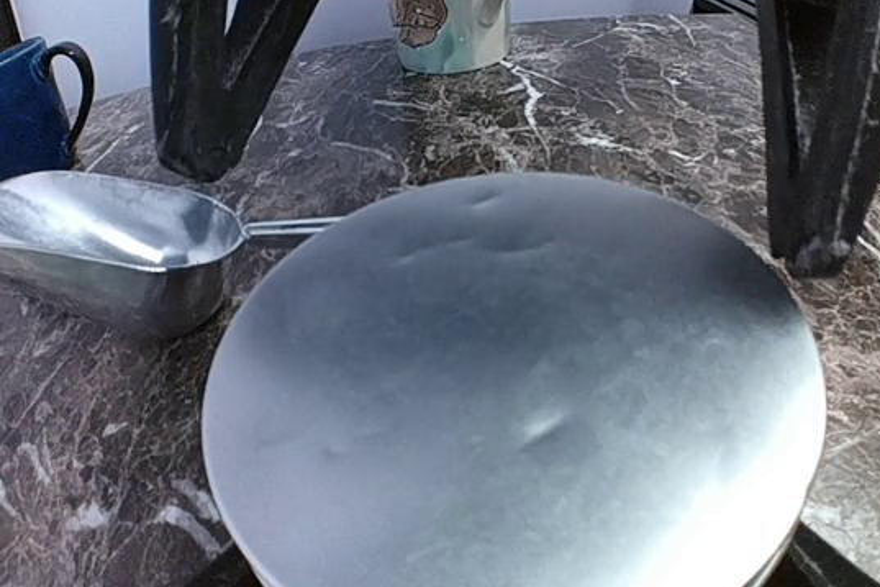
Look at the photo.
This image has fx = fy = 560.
> how much to move the arm left or right and up or down so it lines up with the metal scoop at pixel (128, 274)
Options: 10.8 centimetres to the right, 2.4 centimetres down | 10.8 centimetres to the left, 2.4 centimetres down | 10.8 centimetres to the left, 2.4 centimetres up | 10.8 centimetres to the right, 2.4 centimetres up
10.8 centimetres to the left, 2.4 centimetres up
> Which way should you move, and how far in each direction, so you point directly at the silvery round dish at pixel (518, 400)?
Options: 0.2 centimetres to the left, 4.4 centimetres up | 0.2 centimetres to the left, 4.4 centimetres down
0.2 centimetres to the left, 4.4 centimetres up
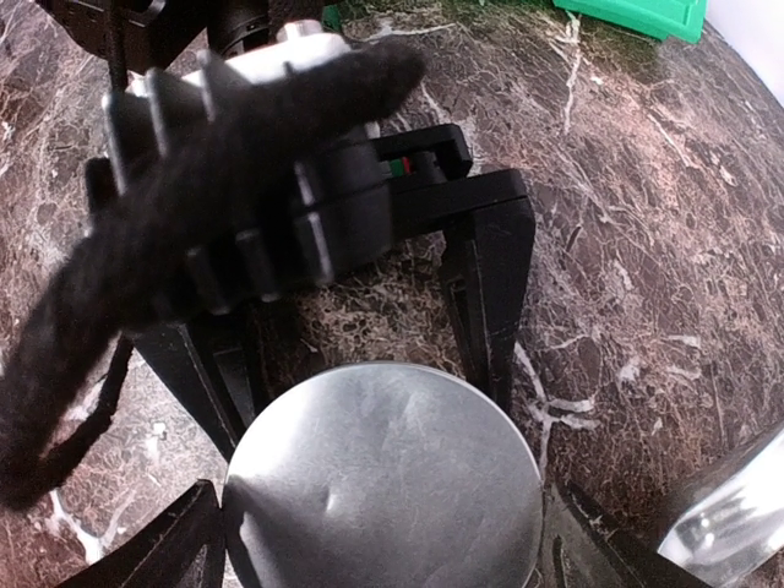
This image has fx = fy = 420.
> how much to move the arm left or right and up or down so it lines up with the green plastic bin at pixel (659, 18)
Options: 19.7 centimetres to the right, 17.5 centimetres down | 19.7 centimetres to the left, 17.5 centimetres up | 19.7 centimetres to the right, 17.5 centimetres up | 19.7 centimetres to the left, 17.5 centimetres down
19.7 centimetres to the right, 17.5 centimetres up
> Which way should you move, and how far in each direction, so you point directly at the shiny metal scoop at pixel (382, 474)?
0.0 centimetres to the right, 0.8 centimetres up
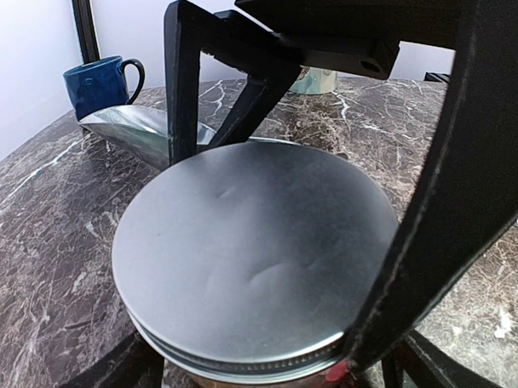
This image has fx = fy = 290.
> how much to move the arm left or right and up or down so it lines up with the blue mug at pixel (95, 83)
Options: 22.6 centimetres to the right, 7.7 centimetres down | 22.6 centimetres to the left, 7.7 centimetres down | 22.6 centimetres to the right, 7.7 centimetres up | 22.6 centimetres to the left, 7.7 centimetres up
22.6 centimetres to the left, 7.7 centimetres up
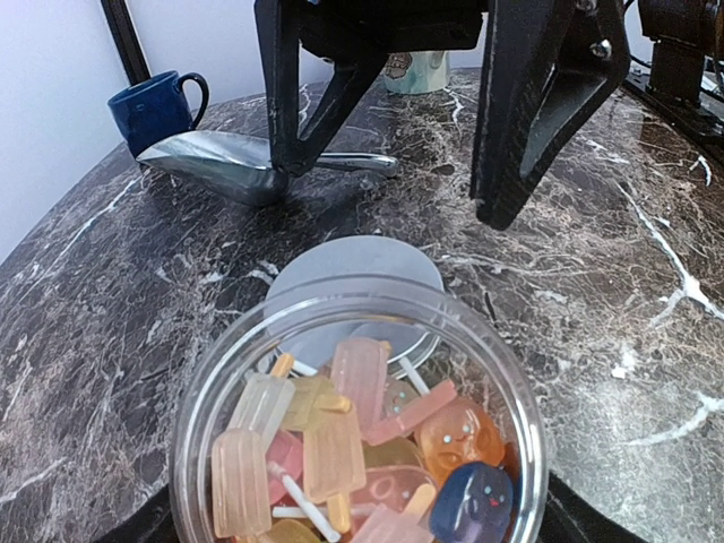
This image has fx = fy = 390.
> how much to move the arm left or right and up or down so it lines up with the blue mug at pixel (152, 112)
Options: 22.1 centimetres to the left, 10.1 centimetres up | 22.1 centimetres to the right, 10.1 centimetres down | 22.1 centimetres to the right, 10.1 centimetres up | 22.1 centimetres to the left, 10.1 centimetres down
22.1 centimetres to the left, 10.1 centimetres up
